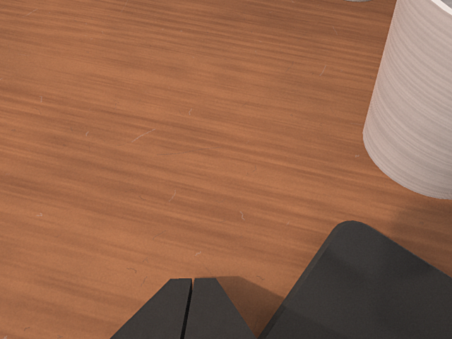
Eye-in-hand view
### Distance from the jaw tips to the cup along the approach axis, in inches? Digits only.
0.7

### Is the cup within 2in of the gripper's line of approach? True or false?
false

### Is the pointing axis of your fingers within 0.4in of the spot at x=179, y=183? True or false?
false

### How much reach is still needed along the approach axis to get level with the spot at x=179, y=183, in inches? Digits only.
1.7

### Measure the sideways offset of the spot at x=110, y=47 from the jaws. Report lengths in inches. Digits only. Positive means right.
-2.2

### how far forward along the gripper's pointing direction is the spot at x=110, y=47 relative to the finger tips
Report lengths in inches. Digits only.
4.8

